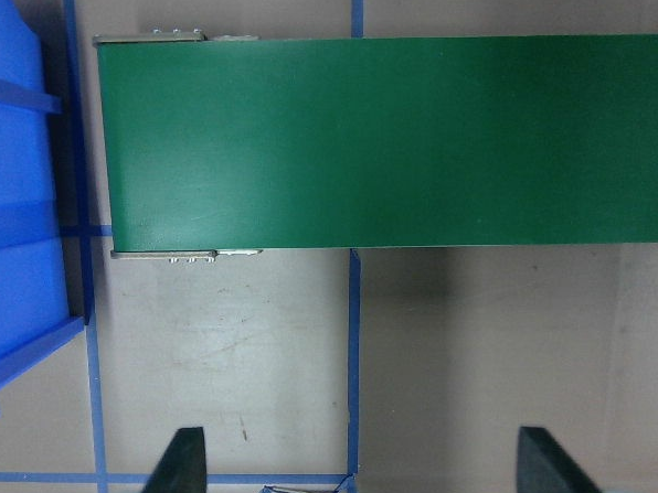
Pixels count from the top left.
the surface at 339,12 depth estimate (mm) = 428
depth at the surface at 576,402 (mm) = 477
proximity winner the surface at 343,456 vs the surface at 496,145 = surface at 496,145
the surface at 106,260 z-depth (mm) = 458
